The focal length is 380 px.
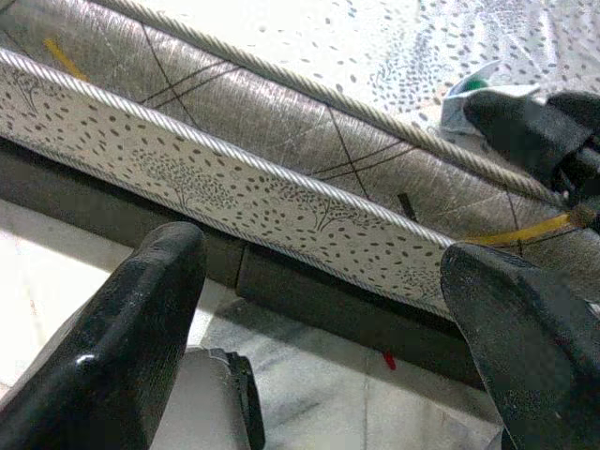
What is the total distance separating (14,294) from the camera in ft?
1.692

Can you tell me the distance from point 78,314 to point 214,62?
0.761 feet

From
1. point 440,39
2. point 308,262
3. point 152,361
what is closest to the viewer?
point 152,361

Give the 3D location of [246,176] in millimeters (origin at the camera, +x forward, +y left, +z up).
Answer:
(317, 47, 41)

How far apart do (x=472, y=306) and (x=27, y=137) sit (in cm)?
45.3

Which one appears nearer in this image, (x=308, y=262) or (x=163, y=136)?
(x=163, y=136)

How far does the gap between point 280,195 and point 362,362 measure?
1.205 ft

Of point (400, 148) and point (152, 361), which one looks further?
point (400, 148)

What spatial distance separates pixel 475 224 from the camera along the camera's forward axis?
284 mm

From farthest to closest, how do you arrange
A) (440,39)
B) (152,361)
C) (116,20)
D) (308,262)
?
(308,262), (440,39), (116,20), (152,361)

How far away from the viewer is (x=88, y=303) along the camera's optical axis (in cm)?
6.2

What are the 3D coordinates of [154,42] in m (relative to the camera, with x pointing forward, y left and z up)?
(0.254, 0.101, 0.125)

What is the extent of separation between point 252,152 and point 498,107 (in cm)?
17.5

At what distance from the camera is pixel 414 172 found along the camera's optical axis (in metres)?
0.270

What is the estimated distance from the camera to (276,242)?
40.2 centimetres

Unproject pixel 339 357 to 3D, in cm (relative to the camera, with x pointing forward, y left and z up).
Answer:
(57.7, -5.7, -20.1)

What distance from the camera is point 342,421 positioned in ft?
1.787

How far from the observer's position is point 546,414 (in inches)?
2.45

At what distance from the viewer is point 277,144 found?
0.278 metres

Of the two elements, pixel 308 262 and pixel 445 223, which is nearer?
pixel 445 223

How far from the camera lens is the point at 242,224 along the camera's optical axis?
0.390 metres

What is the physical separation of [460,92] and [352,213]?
0.120 m

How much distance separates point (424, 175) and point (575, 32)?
25.0 centimetres
